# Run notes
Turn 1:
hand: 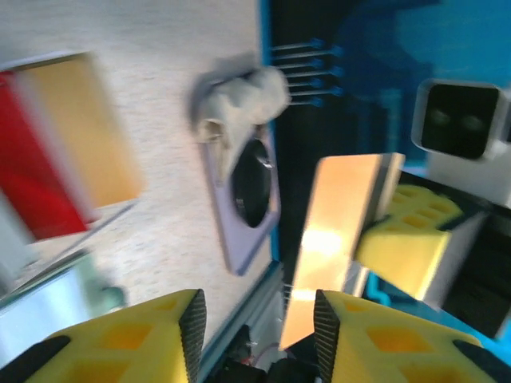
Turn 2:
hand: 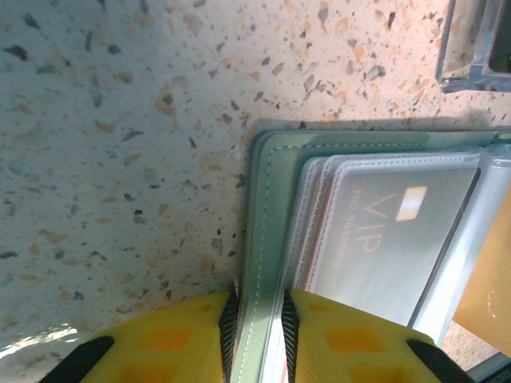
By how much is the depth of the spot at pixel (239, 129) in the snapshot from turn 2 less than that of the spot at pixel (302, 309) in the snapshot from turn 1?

2.5 inches

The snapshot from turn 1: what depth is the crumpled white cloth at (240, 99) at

~16.2 inches

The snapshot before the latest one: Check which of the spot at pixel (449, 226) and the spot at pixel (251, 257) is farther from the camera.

the spot at pixel (251, 257)

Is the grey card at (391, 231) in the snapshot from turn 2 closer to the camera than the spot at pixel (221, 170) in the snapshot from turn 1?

yes

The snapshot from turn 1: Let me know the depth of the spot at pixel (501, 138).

~6.2 inches

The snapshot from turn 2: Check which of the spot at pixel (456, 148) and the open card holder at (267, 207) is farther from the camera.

the spot at pixel (456, 148)

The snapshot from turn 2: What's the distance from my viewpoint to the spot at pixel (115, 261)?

~2.7 inches

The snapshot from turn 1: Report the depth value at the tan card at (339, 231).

~5.0 inches

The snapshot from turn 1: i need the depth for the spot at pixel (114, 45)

~10.7 inches

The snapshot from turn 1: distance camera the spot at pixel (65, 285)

~9.3 inches

